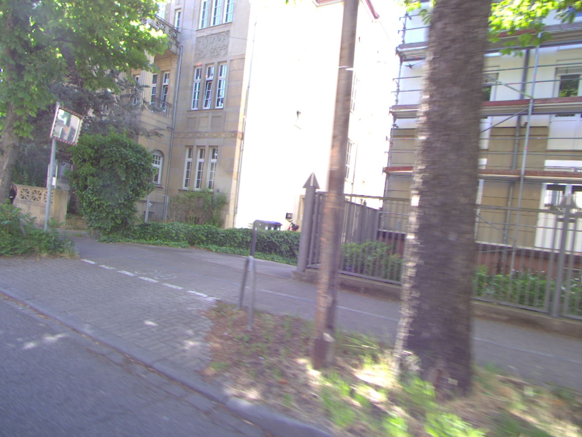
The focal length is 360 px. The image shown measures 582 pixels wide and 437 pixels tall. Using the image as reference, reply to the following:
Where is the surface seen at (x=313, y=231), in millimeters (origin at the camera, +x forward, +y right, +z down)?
(8544, 541, 289)

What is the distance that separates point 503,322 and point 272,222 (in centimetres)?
1403

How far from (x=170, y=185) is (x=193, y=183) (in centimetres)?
159

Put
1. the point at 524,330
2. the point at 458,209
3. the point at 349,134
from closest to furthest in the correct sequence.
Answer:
the point at 458,209
the point at 349,134
the point at 524,330

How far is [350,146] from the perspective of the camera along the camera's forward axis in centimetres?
355

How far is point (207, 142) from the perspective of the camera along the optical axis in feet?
59.7

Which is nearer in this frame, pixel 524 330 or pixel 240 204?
pixel 524 330

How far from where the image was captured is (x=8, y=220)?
25.8 feet

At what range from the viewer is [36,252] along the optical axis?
8.01 m

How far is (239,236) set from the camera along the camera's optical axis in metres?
14.3

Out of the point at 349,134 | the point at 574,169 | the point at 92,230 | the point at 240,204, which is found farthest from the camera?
the point at 240,204

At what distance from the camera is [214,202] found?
17558 millimetres

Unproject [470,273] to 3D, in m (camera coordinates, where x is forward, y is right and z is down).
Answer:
(2.88, 1.47, 0.44)

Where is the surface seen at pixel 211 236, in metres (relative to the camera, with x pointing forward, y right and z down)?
(13.74, -3.00, 0.68)

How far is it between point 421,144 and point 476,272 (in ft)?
3.79

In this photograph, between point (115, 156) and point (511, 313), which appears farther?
point (115, 156)

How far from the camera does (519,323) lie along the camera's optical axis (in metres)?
6.04

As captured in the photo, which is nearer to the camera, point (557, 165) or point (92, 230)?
point (557, 165)

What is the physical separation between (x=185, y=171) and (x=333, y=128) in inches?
665

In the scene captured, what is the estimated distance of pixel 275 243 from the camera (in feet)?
49.6

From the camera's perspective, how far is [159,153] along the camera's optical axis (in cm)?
1916

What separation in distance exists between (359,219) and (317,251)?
3.48m

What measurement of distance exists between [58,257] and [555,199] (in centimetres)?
1831
